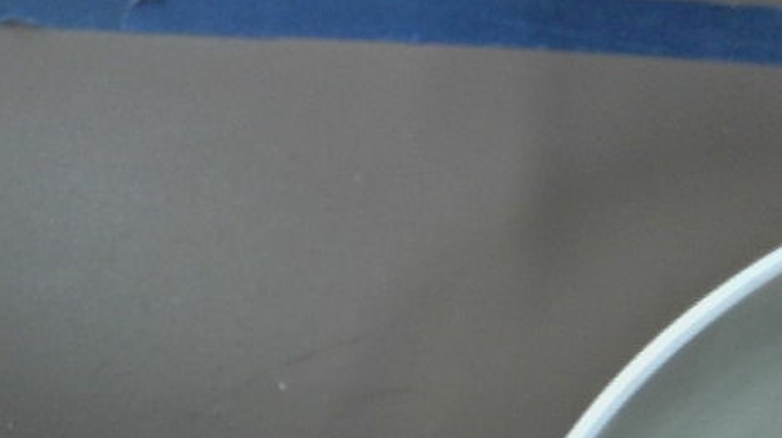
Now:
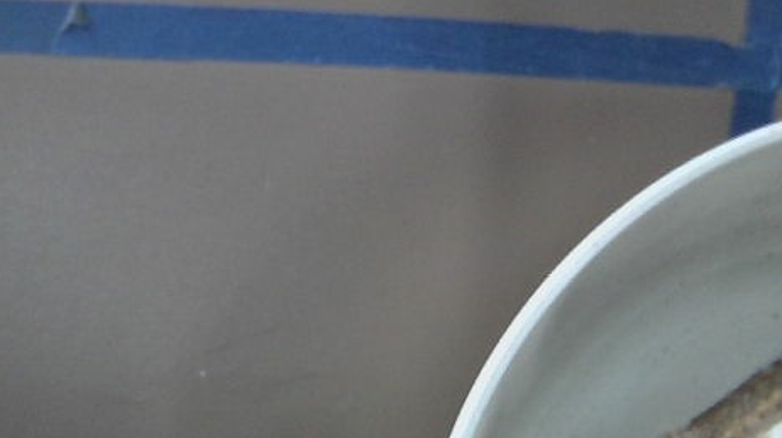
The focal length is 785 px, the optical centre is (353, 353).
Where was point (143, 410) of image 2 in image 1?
[214, 422]
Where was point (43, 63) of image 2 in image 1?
[112, 41]
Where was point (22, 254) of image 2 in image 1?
[88, 253]
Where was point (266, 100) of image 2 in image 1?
[357, 83]
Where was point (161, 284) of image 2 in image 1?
[237, 287]
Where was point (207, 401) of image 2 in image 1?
[283, 414]
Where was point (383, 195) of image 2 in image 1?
[484, 190]
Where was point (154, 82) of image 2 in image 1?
[234, 62]
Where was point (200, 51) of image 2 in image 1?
[286, 28]
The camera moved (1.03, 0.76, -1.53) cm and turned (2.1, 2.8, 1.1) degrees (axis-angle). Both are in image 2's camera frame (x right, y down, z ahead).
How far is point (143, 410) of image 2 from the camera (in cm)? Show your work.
Same point in image 1: (214, 422)
Lens distortion: small
With the camera's turn undone = (214, 422) rotated by (-2.1, -2.8, -1.1) degrees = (175, 455)
Disparity in y = 455 - 410 = 45 px
Pixels from centre = 455 - 353 = 102 px
Depth = (focal length * move down - pixels from centre * move ahead) / disparity = (785 * 0.76 - 102 * (-1.53)) / 45 = (596.6 - (-156.06)) / 45 = 752.66 / 45 = 16.7 cm
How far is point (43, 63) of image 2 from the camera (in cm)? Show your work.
Same point in image 1: (112, 41)
Lens distortion: small
With the camera's turn undone = (112, 41) rotated by (-2.1, -2.8, -1.1) degrees = (67, 74)
Disparity in x = 67 - 43 = 24 px
Pixels from centre = 67 - 353 = -286 px
Depth = (focal length * move right - pixels from centre * move ahead) / disparity = (785 * 1.03 - (-286) * (-1.53)) / 24 = (808.55 - 437.58) / 24 = 370.97 / 24 = 15.5 cm
